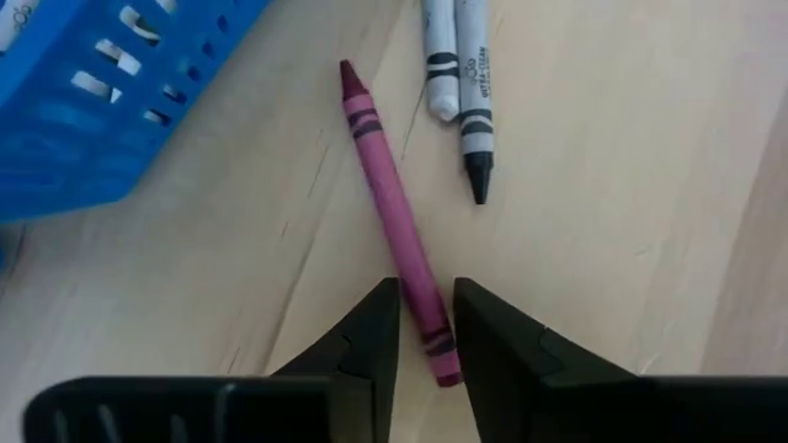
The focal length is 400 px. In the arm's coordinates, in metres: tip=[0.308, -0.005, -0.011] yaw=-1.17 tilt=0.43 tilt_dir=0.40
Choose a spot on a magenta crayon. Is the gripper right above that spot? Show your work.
Magenta crayon: pixel (420, 287)
Where the gripper would land: (428, 292)
Error right in the picture ≈ -0.003 m
Error up in the picture ≈ 0.001 m
Picture right, in the arm's axes = (cos(yaw), sin(yaw)) = (cos(-1.17), sin(-1.17)) = (0.390, -0.921)
Picture up, in the arm's axes = (-sin(yaw), cos(yaw)) = (0.921, 0.390)
Move = error right * picture right + error up * picture up = -0.003 * (0.390, -0.921) + 0.001 * (0.921, 0.390) = (0.000, 0.003) m
Target = tip + move = (0.308, -0.005) + (0.000, 0.003) = (0.308, -0.002) m
Distance to move = sqrt(0.000^2 + 0.003^2) = 0.003 m
Lined up (within 0.02 m)? 0.003 < 0.02, so yes
